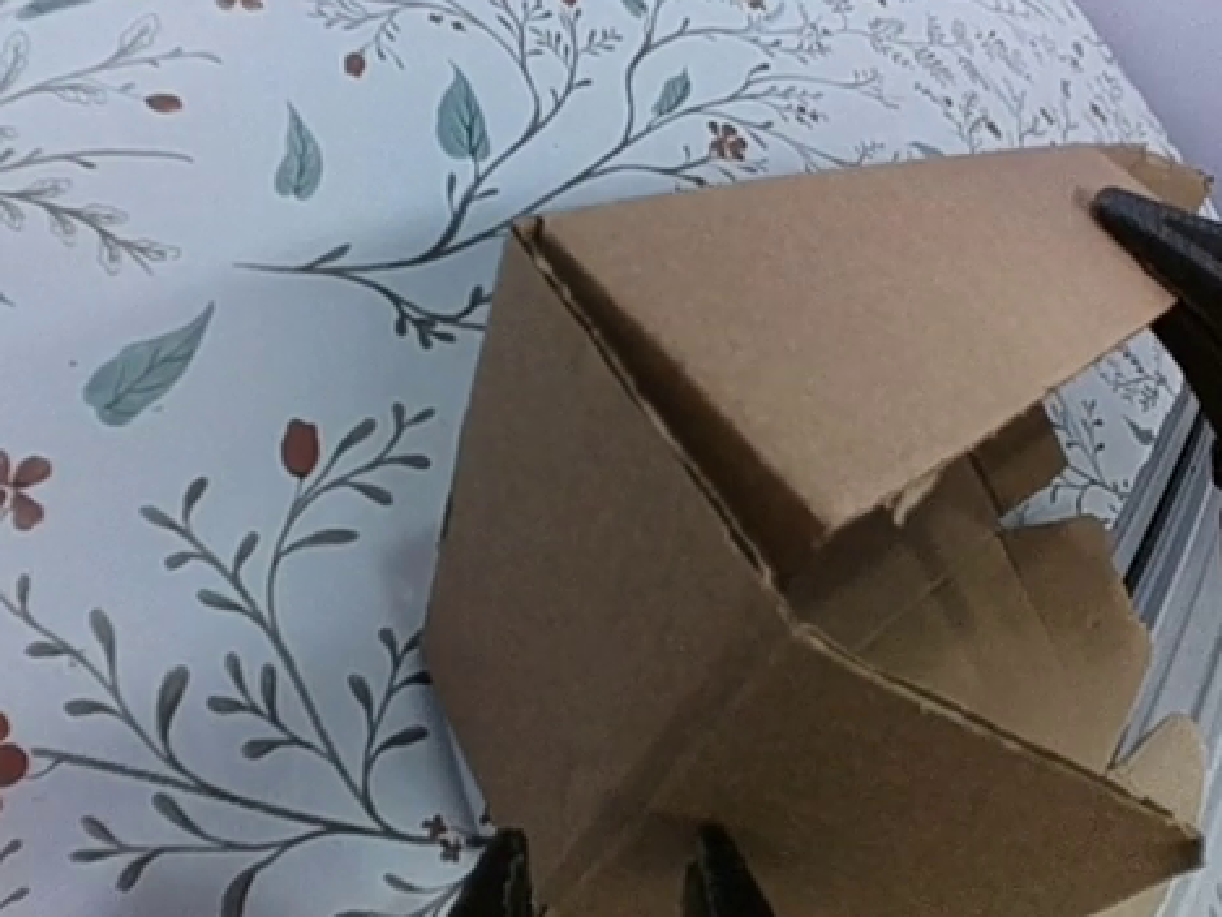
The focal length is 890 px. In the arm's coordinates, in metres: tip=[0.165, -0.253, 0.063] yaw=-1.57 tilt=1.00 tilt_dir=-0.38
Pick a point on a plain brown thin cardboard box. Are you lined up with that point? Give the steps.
Plain brown thin cardboard box: pixel (736, 595)
Going straight down, the gripper lands at: (429, 849)
Offset right in the image ~ -0.005 m (as if seen from straight overhead; perspective puts the point's pixel right of the landing spot)
Offset up in the image ~ 0.026 m
Image right, in the arm's axes = (cos(yaw), sin(yaw)) = (cos(-1.57), sin(-1.57)) = (0.001, -1.000)
Image up, in the arm's axes = (-sin(yaw), cos(yaw)) = (1.000, 0.001)
Move = offset right * image right + offset up * image up = -0.005 * (0.001, -1.000) + 0.026 * (1.000, 0.001) = (0.026, 0.005) m
Goal = tip + move = (0.165, -0.253) + (0.026, 0.005) = (0.191, -0.248) m
Distance to move = sqrt(0.026**2 + 0.005**2) = 0.026 m
Lined up (within 0.02 m)? 0.026 >= 0.02, so no
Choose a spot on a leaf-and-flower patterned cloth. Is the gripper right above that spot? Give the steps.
Leaf-and-flower patterned cloth: pixel (181, 97)
Going straight down, the gripper lands at: (429, 849)
Offset right in the image ~ -0.074 m
Offset up in the image ~ 0.145 m
Image right, in the arm's axes = (cos(yaw), sin(yaw)) = (cos(-1.57), sin(-1.57)) = (0.001, -1.000)
Image up, in the arm's axes = (-sin(yaw), cos(yaw)) = (1.000, 0.001)
Move = offset right * image right + offset up * image up = -0.074 * (0.001, -1.000) + 0.145 * (1.000, 0.001) = (0.145, 0.074) m
Goal = tip + move = (0.165, -0.253) + (0.145, 0.074) = (0.310, -0.179) m
Distance to move = sqrt(0.145**2 + 0.074**2) = 0.163 m
Lined up (within 0.02 m)? 0.163 >= 0.02, so no
